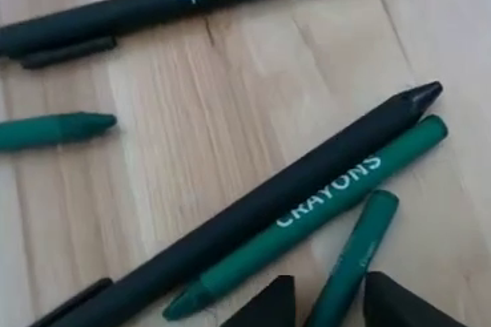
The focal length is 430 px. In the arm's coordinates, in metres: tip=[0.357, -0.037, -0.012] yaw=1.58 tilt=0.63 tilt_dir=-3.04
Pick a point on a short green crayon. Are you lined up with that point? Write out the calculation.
Short green crayon: at (342, 286)
Spot straight below the gripper: (333, 295)
Error right in the image: about 0.003 m
Error up in the image: about 0.002 m
Image right, in the arm's axes = (cos(yaw), sin(yaw)) = (cos(1.58), sin(1.58)) = (-0.009, 1.000)
Image up, in the arm's axes = (-sin(yaw), cos(yaw)) = (-1.000, -0.009)
Move = error right * image right + error up * image up = 0.003 * (-0.009, 1.000) + 0.002 * (-1.000, -0.009) = (-0.002, 0.003) m
Target = tip + move = (0.357, -0.037) + (-0.002, 0.003) = (0.355, -0.034) m
Length of the move = sqrt((-0.002)^2 + 0.003^2) = 0.004 m
Lined up (within 0.02 m)? 0.004 < 0.02, so yes
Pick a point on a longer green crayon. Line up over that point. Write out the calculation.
Longer green crayon: at (310, 219)
Spot straight below the gripper: (333, 295)
Error right in the image: about -0.005 m
Error up in the image: about 0.019 m
Image right, in the arm's axes = (cos(yaw), sin(yaw)) = (cos(1.58), sin(1.58)) = (-0.009, 1.000)
Image up, in the arm's axes = (-sin(yaw), cos(yaw)) = (-1.000, -0.009)
Move = error right * image right + error up * image up = -0.005 * (-0.009, 1.000) + 0.019 * (-1.000, -0.009) = (-0.019, -0.005) m
Target = tip + move = (0.357, -0.037) + (-0.019, -0.005) = (0.338, -0.042) m
Length of the move = sqrt((-0.019)^2 + (-0.005)^2) = 0.01965 m
Lined up before the move (within 0.02 m)? 0.01965 < 0.02, so yes
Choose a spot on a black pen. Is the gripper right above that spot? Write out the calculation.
Black pen: at (225, 230)
Spot straight below the gripper: (333, 295)
Error right in the image: about -0.027 m
Error up in the image: about 0.016 m
Image right, in the arm's axes = (cos(yaw), sin(yaw)) = (cos(1.58), sin(1.58)) = (-0.009, 1.000)
Image up, in the arm's axes = (-sin(yaw), cos(yaw)) = (-1.000, -0.009)
Move = error right * image right + error up * image up = -0.027 * (-0.009, 1.000) + 0.016 * (-1.000, -0.009) = (-0.016, -0.027) m
Target = tip + move = (0.357, -0.037) + (-0.016, -0.027) = (0.341, -0.064) m
Length of the move = sqrt((-0.016)^2 + (-0.027)^2) = 0.031 m
Lined up (within 0.02 m)? 0.031 >= 0.02, so no
